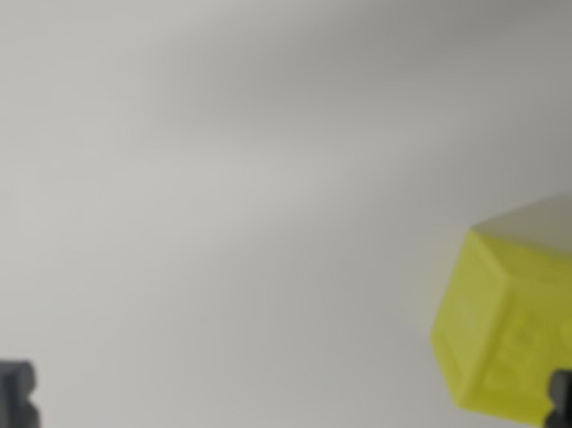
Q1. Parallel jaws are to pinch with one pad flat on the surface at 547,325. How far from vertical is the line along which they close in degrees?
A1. 1 degree

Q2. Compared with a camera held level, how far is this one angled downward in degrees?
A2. 73 degrees

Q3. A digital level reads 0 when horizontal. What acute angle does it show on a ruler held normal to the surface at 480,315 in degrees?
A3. 4 degrees

